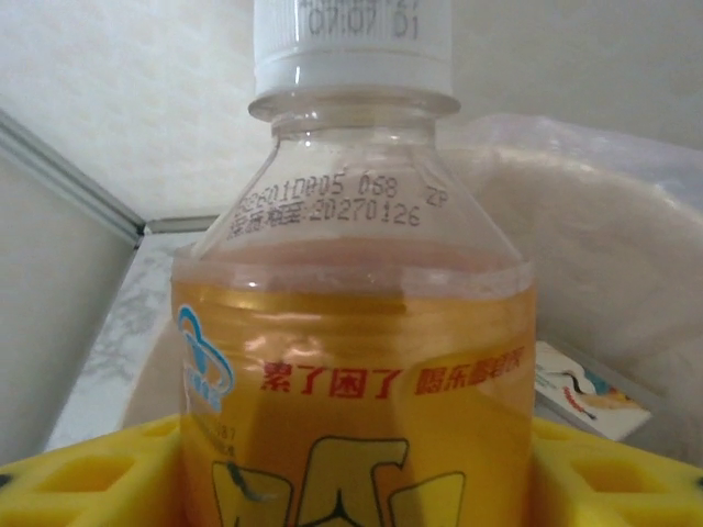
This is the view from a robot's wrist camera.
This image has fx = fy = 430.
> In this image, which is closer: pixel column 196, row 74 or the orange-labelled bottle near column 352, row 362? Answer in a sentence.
Of pixel column 196, row 74 and the orange-labelled bottle near column 352, row 362, the one in front from the camera's view is the orange-labelled bottle near column 352, row 362.
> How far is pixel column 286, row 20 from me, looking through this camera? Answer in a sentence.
Measured from the camera, pixel column 286, row 20 is 7.4 centimeters away.
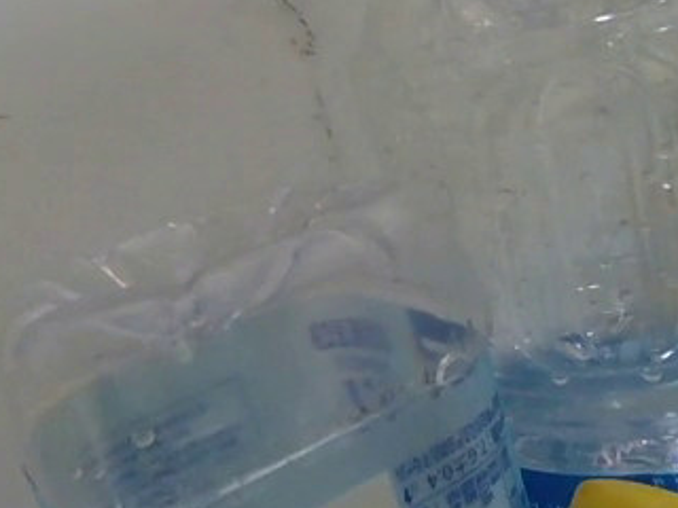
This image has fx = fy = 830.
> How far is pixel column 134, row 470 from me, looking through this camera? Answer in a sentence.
Measured from the camera, pixel column 134, row 470 is 8.8 centimeters away.
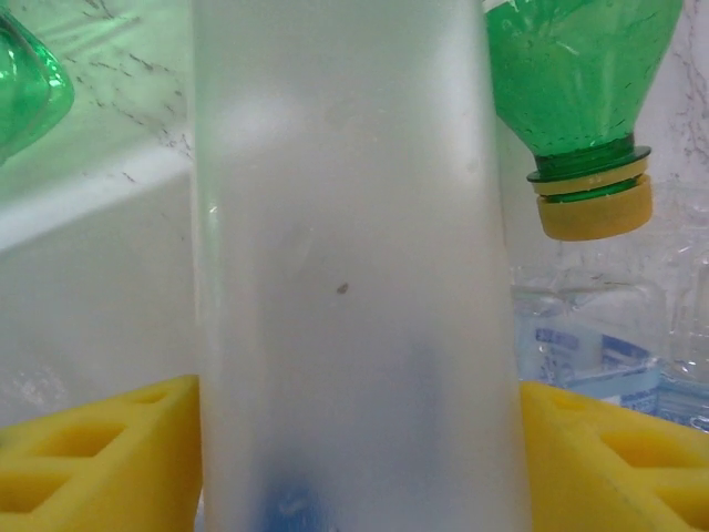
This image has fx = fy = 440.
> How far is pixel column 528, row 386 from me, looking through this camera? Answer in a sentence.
Measured from the camera, pixel column 528, row 386 is 8.6 centimeters away.
